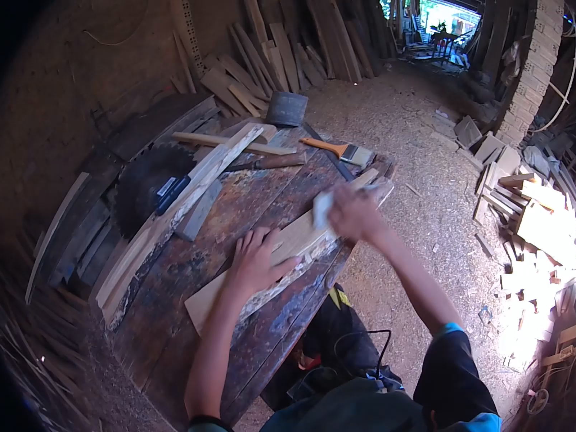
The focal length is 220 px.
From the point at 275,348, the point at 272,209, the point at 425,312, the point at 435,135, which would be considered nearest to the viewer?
the point at 425,312

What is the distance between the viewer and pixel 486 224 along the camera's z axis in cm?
107.9

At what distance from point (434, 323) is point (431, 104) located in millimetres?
2713

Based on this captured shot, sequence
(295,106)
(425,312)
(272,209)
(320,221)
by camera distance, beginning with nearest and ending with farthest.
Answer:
(425,312)
(320,221)
(272,209)
(295,106)

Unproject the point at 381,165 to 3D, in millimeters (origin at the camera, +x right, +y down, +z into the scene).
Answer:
(230, -128, 509)

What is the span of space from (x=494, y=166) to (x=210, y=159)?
6.511 feet

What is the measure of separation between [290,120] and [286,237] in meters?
0.384

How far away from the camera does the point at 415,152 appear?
60.20 inches

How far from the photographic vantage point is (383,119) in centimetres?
180.1

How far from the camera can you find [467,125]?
1.465 meters

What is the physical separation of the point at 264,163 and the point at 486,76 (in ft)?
11.229

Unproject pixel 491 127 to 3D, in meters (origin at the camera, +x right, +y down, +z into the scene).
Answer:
(1.714, -0.801, 1.178)

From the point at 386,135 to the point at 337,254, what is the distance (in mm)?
1653

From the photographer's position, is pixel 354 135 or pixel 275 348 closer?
pixel 275 348

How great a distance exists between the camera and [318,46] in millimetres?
2104

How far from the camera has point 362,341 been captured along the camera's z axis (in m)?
0.452

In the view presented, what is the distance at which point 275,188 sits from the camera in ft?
1.661

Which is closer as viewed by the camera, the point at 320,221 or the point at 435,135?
the point at 320,221

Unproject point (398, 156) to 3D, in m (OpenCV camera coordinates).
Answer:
(0.839, -0.469, 1.507)

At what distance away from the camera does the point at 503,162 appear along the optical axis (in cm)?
112.5

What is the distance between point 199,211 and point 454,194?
1620 mm

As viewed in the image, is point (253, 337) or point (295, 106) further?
point (295, 106)

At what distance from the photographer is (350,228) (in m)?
0.365
